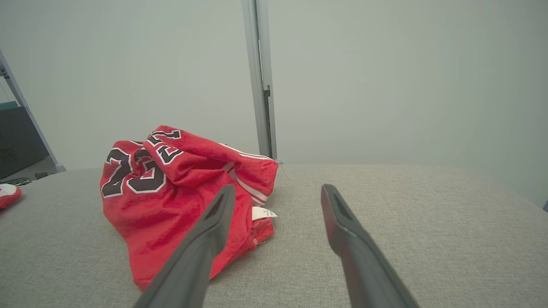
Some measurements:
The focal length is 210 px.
Determine whether the point at (498, 71) is positioned at a distance of less than 120 cm from the camera.
[A] Yes
[B] No
-> A
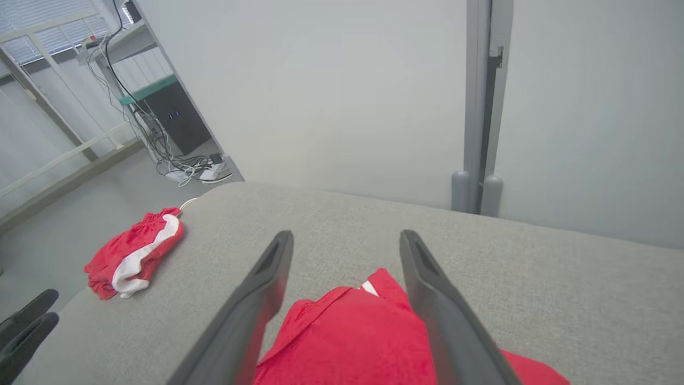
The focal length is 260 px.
Determine whether the point at (474, 98) is positioned at a distance of less than 100 cm from the camera.
[A] No
[B] Yes
-> B
